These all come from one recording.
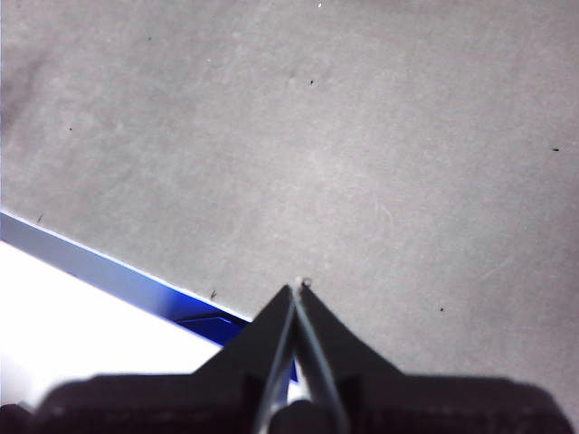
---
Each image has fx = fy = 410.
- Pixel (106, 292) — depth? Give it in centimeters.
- Roughly 41.5 cm.
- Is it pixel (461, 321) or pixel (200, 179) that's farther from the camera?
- Pixel (200, 179) is farther.
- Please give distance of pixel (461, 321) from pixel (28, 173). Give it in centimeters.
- The distance is about 48.0 cm.
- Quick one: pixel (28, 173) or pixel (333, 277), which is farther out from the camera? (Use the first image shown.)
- It's pixel (28, 173).
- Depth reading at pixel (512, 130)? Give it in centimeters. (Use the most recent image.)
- About 39.2 cm from the camera.
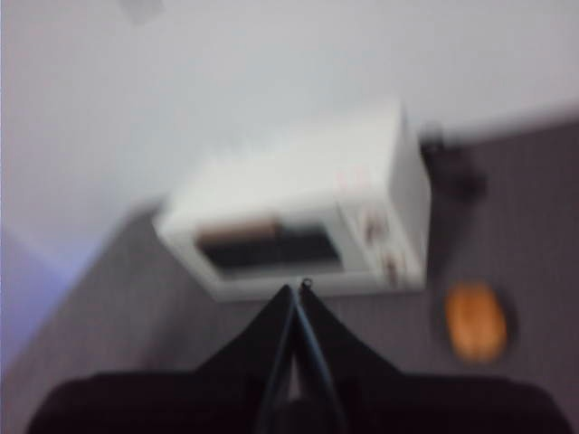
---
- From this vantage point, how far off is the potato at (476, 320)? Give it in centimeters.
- Roughly 47.1 cm.
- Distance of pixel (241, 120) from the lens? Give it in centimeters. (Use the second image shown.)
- Roughly 87.3 cm from the viewpoint.
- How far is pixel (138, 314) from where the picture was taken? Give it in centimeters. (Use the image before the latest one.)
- I'd estimate 40.8 cm.
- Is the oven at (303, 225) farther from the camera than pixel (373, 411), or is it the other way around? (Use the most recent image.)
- The oven at (303, 225) is deeper.
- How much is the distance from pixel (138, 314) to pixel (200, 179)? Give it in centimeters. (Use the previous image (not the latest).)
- Around 14.9 cm, point to point.
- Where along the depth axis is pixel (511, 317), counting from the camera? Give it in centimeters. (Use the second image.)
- 49.1 cm from the camera.
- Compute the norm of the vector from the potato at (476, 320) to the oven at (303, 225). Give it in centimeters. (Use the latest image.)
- Around 23.2 cm, point to point.
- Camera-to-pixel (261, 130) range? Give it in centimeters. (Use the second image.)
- Estimated at 88.4 cm.
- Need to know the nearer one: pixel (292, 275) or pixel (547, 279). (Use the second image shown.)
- Pixel (547, 279) is closest.
